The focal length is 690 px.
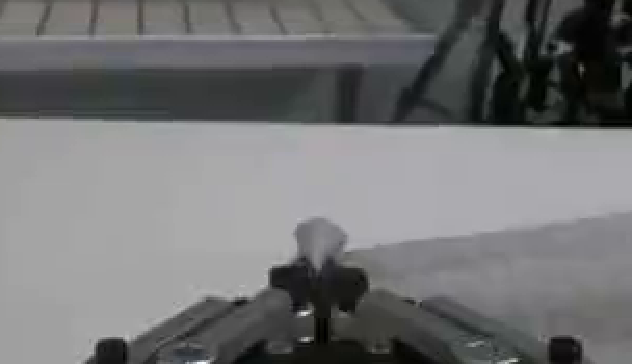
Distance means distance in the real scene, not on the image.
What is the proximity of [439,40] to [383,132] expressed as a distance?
40.6 centimetres

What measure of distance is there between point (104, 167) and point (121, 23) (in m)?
0.450

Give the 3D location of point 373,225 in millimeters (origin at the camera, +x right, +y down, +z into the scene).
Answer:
(32, 24, 402)

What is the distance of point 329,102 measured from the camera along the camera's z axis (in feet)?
3.940

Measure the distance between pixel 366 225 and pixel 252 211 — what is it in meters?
0.066

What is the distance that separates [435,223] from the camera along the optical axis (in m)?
0.408

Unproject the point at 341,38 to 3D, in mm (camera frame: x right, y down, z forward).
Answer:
(31, -176, 832)

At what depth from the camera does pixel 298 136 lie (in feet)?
1.576

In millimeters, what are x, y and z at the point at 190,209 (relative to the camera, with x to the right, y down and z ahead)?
(-73, 15, 398)

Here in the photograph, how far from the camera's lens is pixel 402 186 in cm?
43.9

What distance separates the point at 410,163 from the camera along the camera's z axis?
46.7 centimetres

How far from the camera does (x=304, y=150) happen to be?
465 millimetres

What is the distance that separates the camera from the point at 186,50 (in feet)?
2.581

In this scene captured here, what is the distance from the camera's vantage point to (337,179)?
1.440 ft

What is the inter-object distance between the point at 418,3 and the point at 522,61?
0.248 m

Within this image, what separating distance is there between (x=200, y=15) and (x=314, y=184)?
0.513 meters

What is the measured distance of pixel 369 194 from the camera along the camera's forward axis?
1.406 feet
